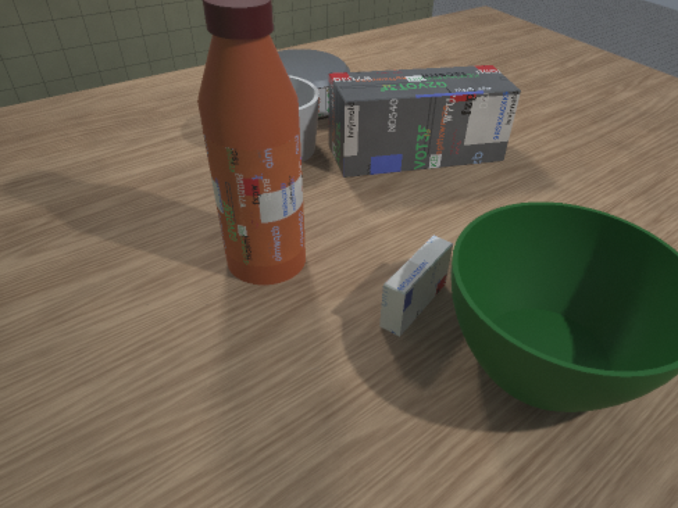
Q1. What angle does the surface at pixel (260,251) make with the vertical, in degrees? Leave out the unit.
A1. 0

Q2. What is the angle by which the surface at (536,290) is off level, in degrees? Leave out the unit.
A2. 58

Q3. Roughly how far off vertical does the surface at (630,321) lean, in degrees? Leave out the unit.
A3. 28

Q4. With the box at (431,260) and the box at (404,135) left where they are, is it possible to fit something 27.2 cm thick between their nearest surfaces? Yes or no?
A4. No

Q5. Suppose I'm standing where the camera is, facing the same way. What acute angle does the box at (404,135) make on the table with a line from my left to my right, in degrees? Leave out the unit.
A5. 14

